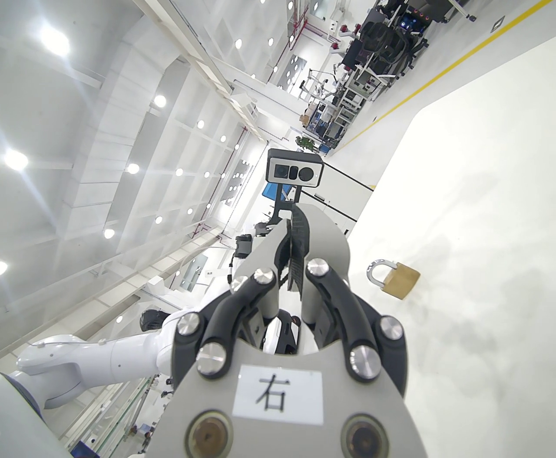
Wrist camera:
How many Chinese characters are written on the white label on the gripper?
Just one
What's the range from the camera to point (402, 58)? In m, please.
about 3.66 m
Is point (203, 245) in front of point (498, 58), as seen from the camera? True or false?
false
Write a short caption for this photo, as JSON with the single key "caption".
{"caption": "A robot gripper beside a white tabletop with a brass padlock on it, in a large, brightly lit hall"}
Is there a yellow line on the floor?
Yes, a yellow line runs along the floor.
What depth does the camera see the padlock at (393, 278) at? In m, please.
about 0.27 m
